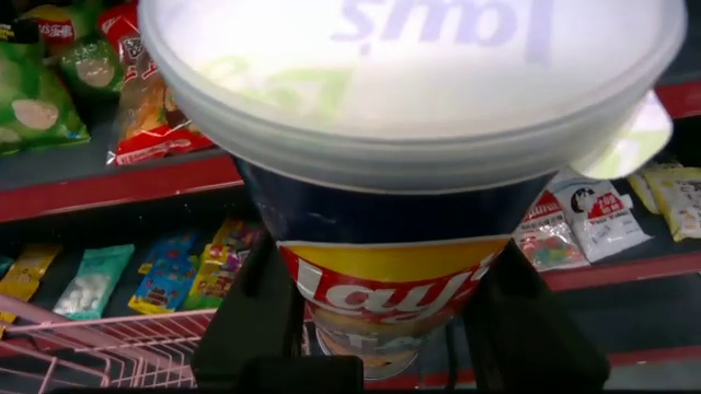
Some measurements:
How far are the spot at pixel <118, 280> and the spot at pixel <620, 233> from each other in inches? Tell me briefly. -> They're about 44.7 inches apart.
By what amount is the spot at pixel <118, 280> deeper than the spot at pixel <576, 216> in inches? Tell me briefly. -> Close to 4.9 inches.
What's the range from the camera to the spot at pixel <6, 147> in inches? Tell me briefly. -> Looks like 21.8 inches.
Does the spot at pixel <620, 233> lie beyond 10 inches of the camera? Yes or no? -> yes
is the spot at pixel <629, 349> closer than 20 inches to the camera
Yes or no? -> no
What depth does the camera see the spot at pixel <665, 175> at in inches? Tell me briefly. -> Close to 31.0 inches.
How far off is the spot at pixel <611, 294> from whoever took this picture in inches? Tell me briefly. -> I'd estimate 41.1 inches.
